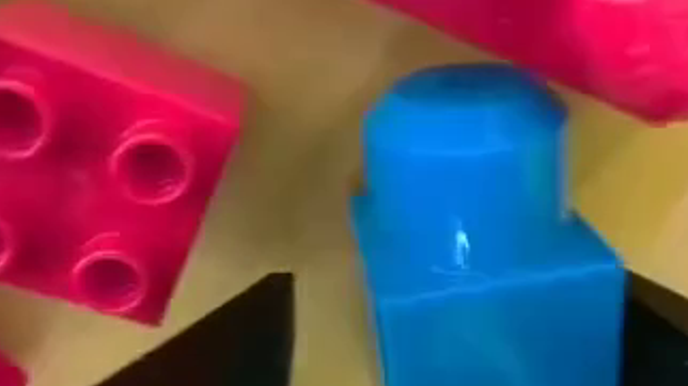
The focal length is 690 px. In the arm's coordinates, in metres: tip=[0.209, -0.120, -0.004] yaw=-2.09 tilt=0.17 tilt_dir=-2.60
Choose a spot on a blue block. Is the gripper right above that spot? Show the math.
Blue block: pixel (483, 310)
Spot straight below the gripper: (446, 297)
Gap right in the image ≈ -0.003 m
Gap up in the image ≈ 0.017 m
Image right, in the arm's axes = (cos(yaw), sin(yaw)) = (cos(-2.09), sin(-2.09)) = (-0.496, -0.868)
Image up, in the arm's axes = (-sin(yaw), cos(yaw)) = (0.868, -0.496)
Move = gap right × image right + gap up × image up = -0.003 × (-0.496, -0.868) + 0.017 × (0.868, -0.496) = (0.016, -0.006) m
New position = tip + move = (0.209, -0.120) + (0.016, -0.006) = (0.225, -0.126) m
Distance to move = √(0.016² + (-0.006)²) = 0.017 m
Lined up (within 0.02 m)? 0.017 < 0.02, so yes
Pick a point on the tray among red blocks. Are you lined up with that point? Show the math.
Tray among red blocks: pixel (80, 182)
Spot straight below the gripper: (446, 297)
Gap right in the image ≈ -0.047 m
Gap up in the image ≈ 0.030 m
Image right, in the arm's axes = (cos(yaw), sin(yaw)) = (cos(-2.09), sin(-2.09)) = (-0.496, -0.868)
Image up, in the arm's axes = (-sin(yaw), cos(yaw)) = (0.868, -0.496)
Move = gap right × image right + gap up × image up = -0.047 × (-0.496, -0.868) + 0.030 × (0.868, -0.496) = (0.049, 0.026) m
New position = tip + move = (0.209, -0.120) + (0.049, 0.026) = (0.258, -0.094) m
Distance to move = √(0.049² + 0.026²) = 0.055 m
Lined up (within 0.02 m)? 0.055 ≥ 0.02, so no
